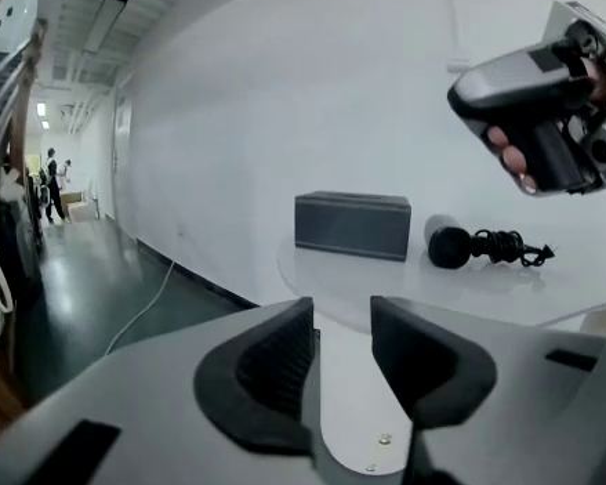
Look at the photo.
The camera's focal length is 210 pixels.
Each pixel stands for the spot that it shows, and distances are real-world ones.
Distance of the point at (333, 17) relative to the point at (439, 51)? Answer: Roughly 50.3 cm in a straight line.
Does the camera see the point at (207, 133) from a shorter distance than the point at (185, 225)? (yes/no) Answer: Yes
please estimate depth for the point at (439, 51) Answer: 44.3 cm.
